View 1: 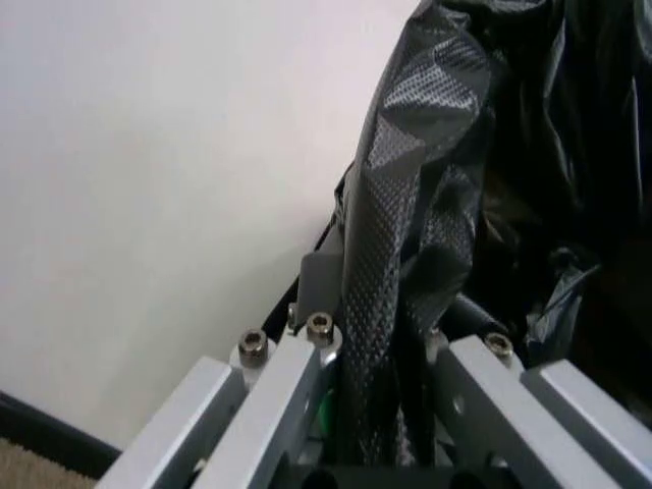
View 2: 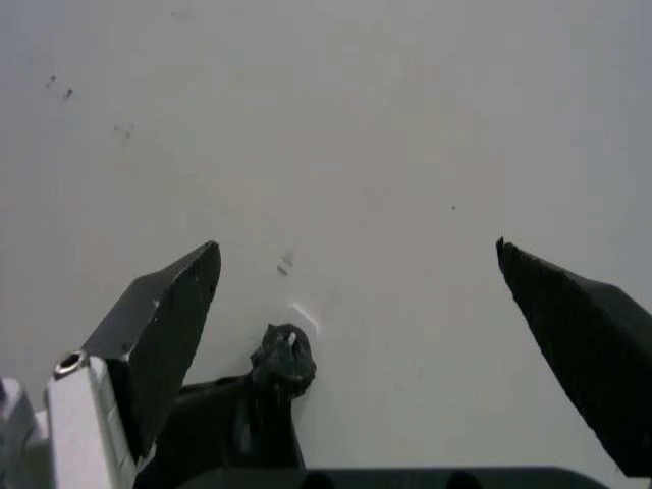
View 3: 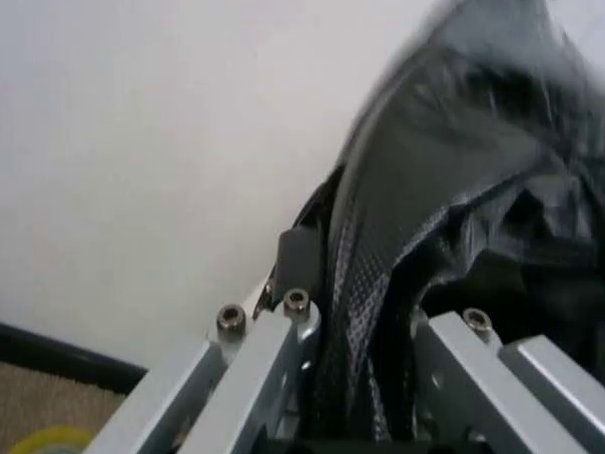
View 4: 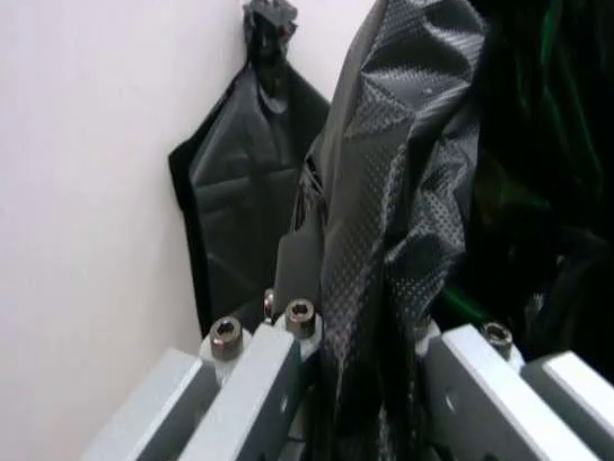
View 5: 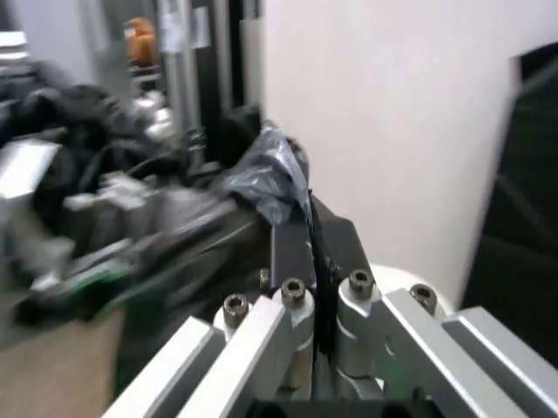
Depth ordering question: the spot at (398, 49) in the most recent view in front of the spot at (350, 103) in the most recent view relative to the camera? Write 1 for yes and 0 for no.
1

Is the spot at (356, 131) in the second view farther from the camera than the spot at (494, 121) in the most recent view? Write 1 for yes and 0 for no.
1

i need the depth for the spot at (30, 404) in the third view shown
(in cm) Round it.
Approximately 43 cm

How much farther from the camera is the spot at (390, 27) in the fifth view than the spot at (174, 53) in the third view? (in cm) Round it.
11 cm

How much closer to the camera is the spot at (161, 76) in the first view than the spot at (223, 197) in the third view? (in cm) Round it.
6 cm

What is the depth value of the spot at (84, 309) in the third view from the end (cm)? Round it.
Approximately 44 cm

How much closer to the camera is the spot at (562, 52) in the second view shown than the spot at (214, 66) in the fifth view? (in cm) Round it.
66 cm

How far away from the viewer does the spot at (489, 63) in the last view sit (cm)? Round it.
Approximately 34 cm

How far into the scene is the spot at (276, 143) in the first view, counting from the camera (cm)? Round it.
Approximately 39 cm

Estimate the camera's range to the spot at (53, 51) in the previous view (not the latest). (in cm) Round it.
Approximately 37 cm

